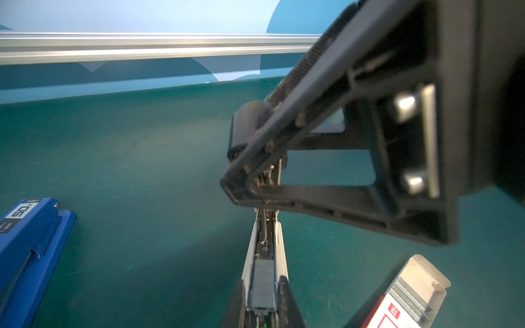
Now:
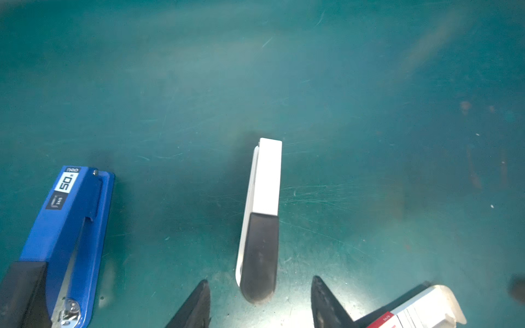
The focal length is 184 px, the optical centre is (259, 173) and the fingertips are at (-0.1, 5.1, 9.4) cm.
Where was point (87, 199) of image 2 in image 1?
[40, 231]
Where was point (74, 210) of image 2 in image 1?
[22, 237]
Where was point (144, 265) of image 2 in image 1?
[98, 303]
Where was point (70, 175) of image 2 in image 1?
[28, 205]
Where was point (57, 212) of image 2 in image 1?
[1, 236]
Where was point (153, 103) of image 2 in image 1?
[126, 156]
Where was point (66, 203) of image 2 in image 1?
[15, 228]
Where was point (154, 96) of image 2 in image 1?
[127, 151]
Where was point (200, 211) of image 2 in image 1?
[170, 233]
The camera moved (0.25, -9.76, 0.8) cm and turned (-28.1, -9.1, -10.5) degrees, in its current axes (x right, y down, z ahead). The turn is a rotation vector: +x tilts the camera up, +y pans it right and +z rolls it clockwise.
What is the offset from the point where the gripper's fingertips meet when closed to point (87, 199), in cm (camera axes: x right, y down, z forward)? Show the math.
Match in image 1: (40, 231)
Lens distortion: small
With the camera's turn undone = (40, 231) rotated by (28.1, 9.1, 10.5) degrees = (98, 104)
Parallax in y = 104 − 199 = -95 px
Pixels from centre = 104 − 173 = -69 px
Depth = (focal length × move down − pixels from centre × move ahead) ÷ parallax = (184 × (-9.76) − (-69) × 0.8) ÷ (-95) = (-1795.84 − (-55.2)) ÷ (-95) = -1740.64 ÷ (-95) = 18.3 cm
Right of the camera ≈ -17.1 cm
Down from the camera ≈ 2.4 cm
Offset = (right, down, depth) − fingertips = (-17.1, 2.4, 18.3) − (-0.1, 5.1, 9.4) = (-17.0, -2.7, 8.9) cm
Between the fingers? no
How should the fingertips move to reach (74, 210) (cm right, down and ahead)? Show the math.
Match in image 1: (22, 237)
Lens distortion: small
With the camera's turn undone = (22, 237) rotated by (28.1, 9.1, 10.5) degrees = (86, 107)
Parallax in y = 107 − 210 = -103 px
Pixels from centre = 107 − 173 = -66 px
Depth = (focal length × move down − pixels from centre × move ahead) ÷ parallax = (184 × (-9.76) − (-66) × 0.8) ÷ (-103) = (-1795.84 − (-52.8)) ÷ (-103) = -1743.04 ÷ (-103) = 16.9 cm
Right of the camera ≈ -17.0 cm
Down from the camera ≈ 3.1 cm
Offset = (right, down, depth) − fingertips = (-17.0, 3.1, 16.9) − (-0.1, 5.1, 9.4) = (-16.9, -2.0, 7.5) cm
Between the fingers? no
